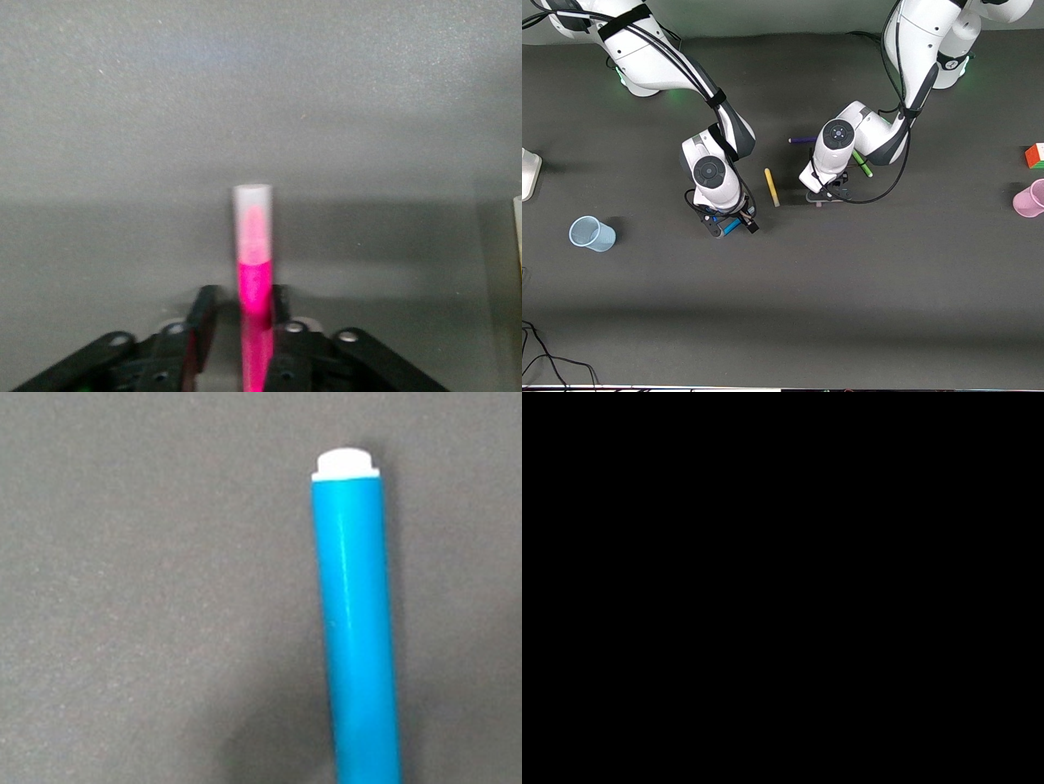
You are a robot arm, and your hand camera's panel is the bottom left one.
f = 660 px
Prompt: Not the pixel distance, the real one: how far is the point at (349, 759) from the blue marker near (365, 733)?
Response: 7 mm

Prompt: How far do you reckon the point at (90, 543) is from the point at (333, 708)?
Response: 70 mm

Prompt: Is the distance from the camera to the point at (123, 779) smaller than the distance from the camera to the blue marker near (365, 733)? Return a boolean.
Response: False

Prompt: How far back from the lens is the point at (431, 600)?
Response: 153 mm

Prompt: Between the point at (123, 779) and the point at (61, 518), how far is it?
Response: 66 mm

Prompt: How far is the point at (61, 518) from me, looking through this camera?
Response: 166 mm

